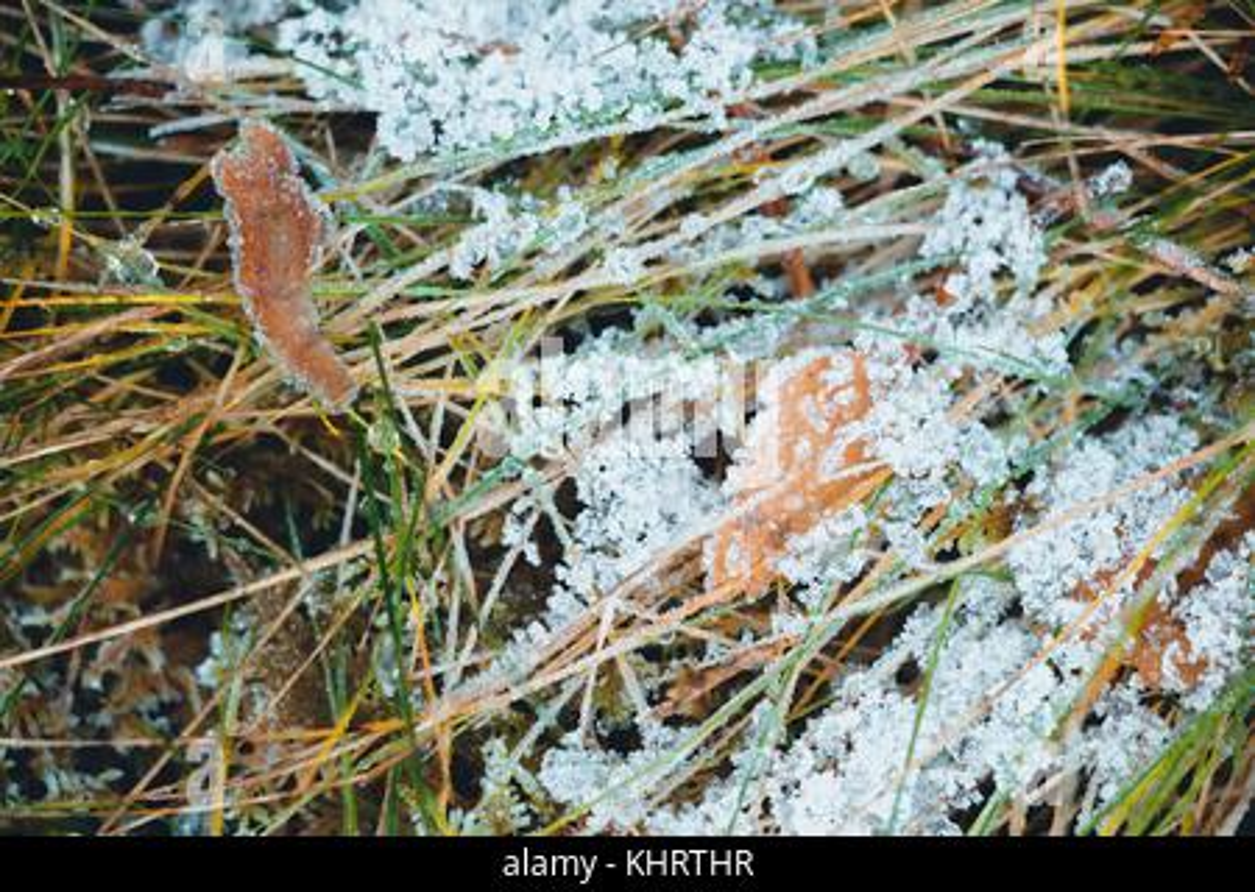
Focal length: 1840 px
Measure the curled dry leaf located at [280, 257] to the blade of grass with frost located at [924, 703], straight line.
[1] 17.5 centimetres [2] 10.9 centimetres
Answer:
2
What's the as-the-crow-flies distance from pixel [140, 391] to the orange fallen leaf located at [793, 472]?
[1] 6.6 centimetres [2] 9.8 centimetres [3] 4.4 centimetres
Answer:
2
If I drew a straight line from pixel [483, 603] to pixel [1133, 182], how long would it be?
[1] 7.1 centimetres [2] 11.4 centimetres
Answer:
2
